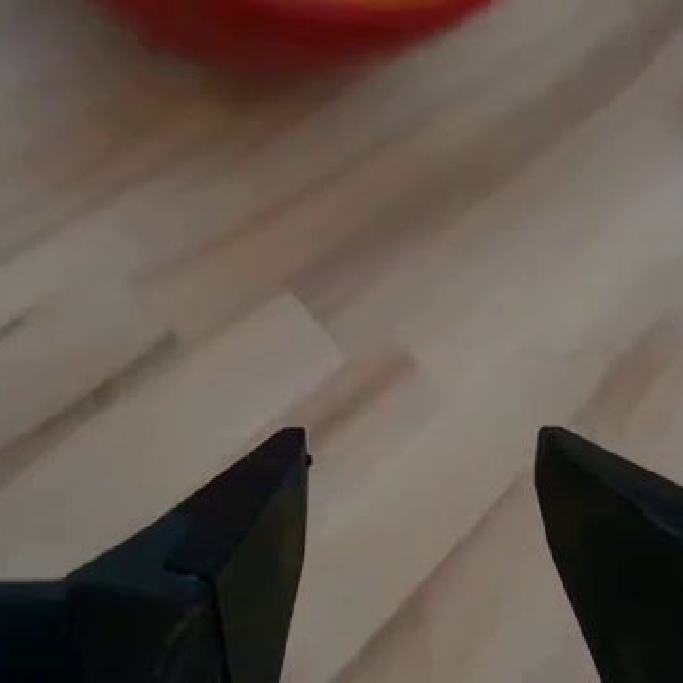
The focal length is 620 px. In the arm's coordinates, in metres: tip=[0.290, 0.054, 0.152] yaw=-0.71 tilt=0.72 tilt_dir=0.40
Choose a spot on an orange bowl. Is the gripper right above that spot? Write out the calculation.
Orange bowl: pixel (258, 36)
Spot straight below the gripper: (265, 496)
Error right in the image ≈ -0.025 m
Error up in the image ≈ 0.151 m
Image right, in the arm's axes = (cos(yaw), sin(yaw)) = (cos(-0.71), sin(-0.71)) = (0.758, -0.652)
Image up, in the arm's axes = (-sin(yaw), cos(yaw)) = (0.652, 0.758)
Move = error right × image right + error up × image up = -0.025 × (0.758, -0.652) + 0.151 × (0.652, 0.758) = (0.080, 0.131) m
Goal = tip + move = (0.290, 0.054) + (0.080, 0.131) = (0.370, 0.185) m
Distance to move = √(0.080² + 0.131²) = 0.153 m
Lined up (within 0.02 m)? 0.153 ≥ 0.02, so no
